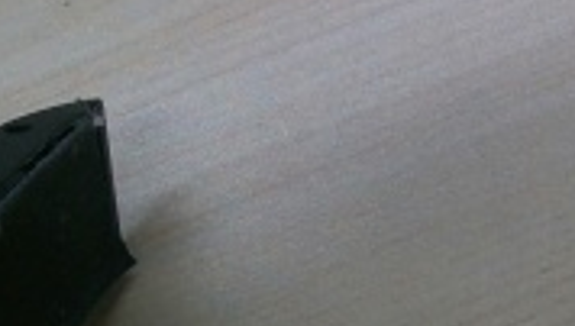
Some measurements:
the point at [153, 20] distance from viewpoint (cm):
10
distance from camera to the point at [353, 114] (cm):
9
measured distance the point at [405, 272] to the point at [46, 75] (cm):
6
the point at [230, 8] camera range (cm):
10
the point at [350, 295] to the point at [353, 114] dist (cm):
2
